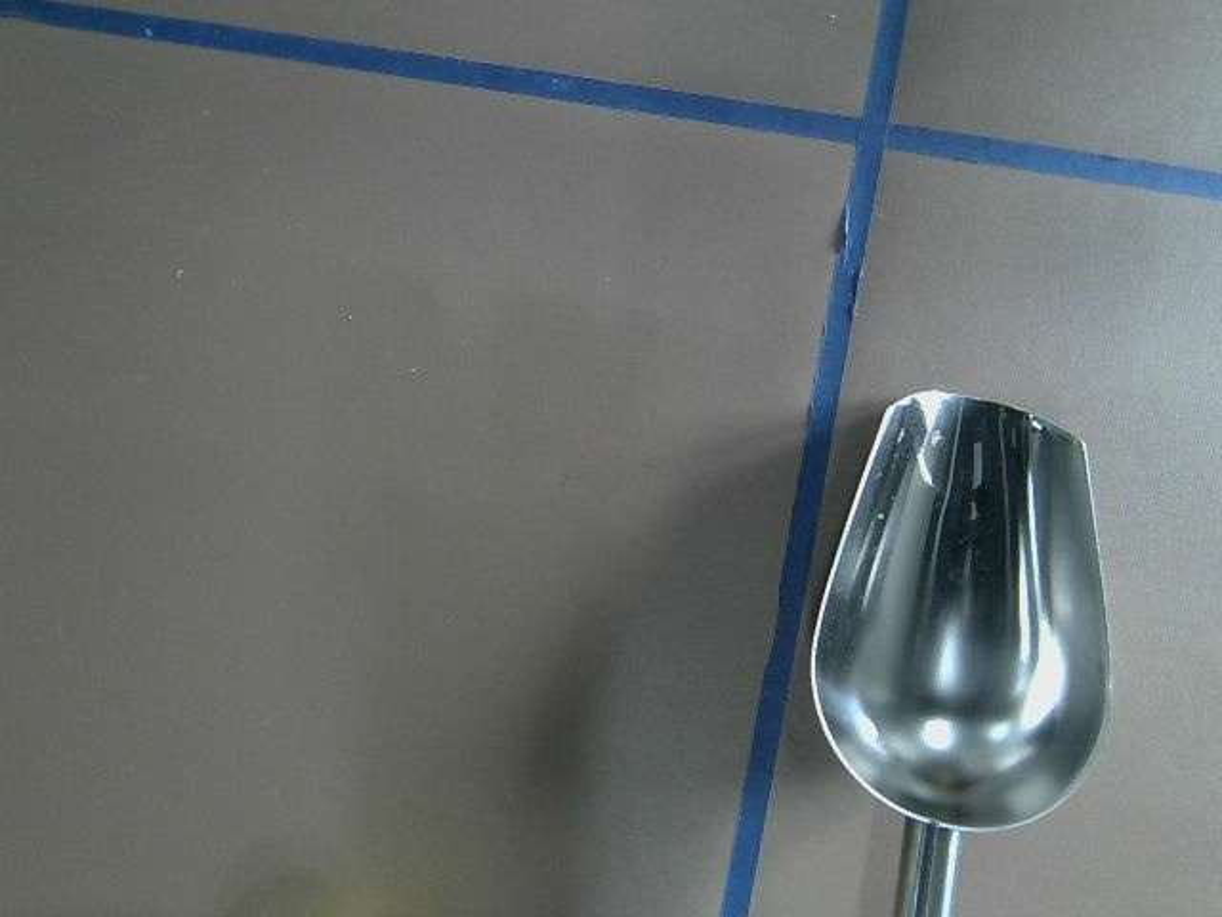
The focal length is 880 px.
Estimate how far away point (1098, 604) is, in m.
0.303
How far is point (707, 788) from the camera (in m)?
0.334
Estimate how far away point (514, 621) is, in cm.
33.9
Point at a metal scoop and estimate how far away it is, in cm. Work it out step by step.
Position in the image: (967, 614)
Opposite edges: (812, 654), (1108, 654)
Apparent size = 1108 - 812 = 296 px
Physical size ≈ 9.9 cm
Distance = focal length · physical size / apparent size = 880 · 9.9 / 296 = 29.4 cm
